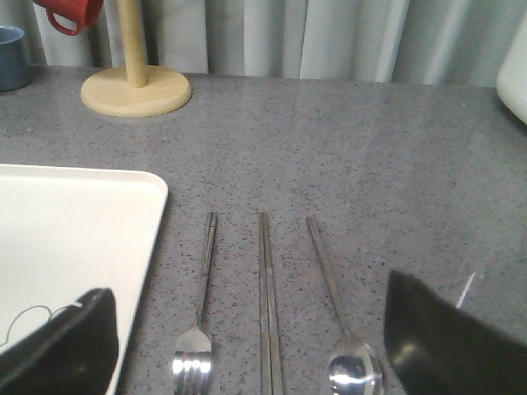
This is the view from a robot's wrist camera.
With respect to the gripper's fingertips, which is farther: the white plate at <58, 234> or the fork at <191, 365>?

the white plate

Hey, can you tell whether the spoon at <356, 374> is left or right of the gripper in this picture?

right

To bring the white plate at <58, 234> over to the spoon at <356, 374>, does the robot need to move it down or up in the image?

down

